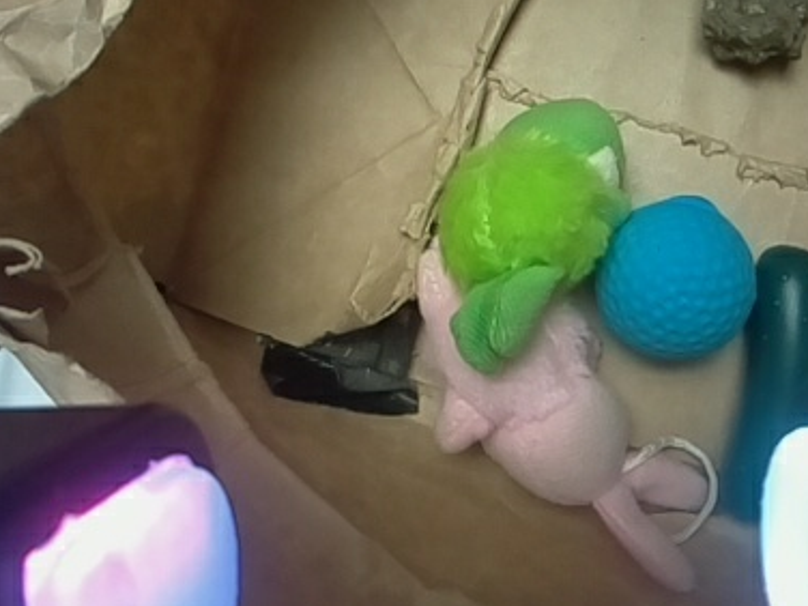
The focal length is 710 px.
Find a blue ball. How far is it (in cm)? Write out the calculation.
Position in the image: (677, 282)
Opposite edges: (619, 340), (733, 226)
Apparent span = sqrt((733 - 619)^2 + (340 - 226)^2) = 161 px
True span: about 4.0 cm
Distance from the camera = focal length * true span / apparent span = 710 * 4.0 / 161 = 17.6 cm
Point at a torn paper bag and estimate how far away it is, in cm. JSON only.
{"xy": [325, 39], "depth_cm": 23.0}
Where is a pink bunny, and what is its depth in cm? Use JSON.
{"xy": [549, 415], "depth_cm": 17.5}
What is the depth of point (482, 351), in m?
0.159
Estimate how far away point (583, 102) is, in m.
0.188
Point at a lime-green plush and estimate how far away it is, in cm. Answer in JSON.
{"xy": [525, 222], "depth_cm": 16.0}
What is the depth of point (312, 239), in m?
0.222
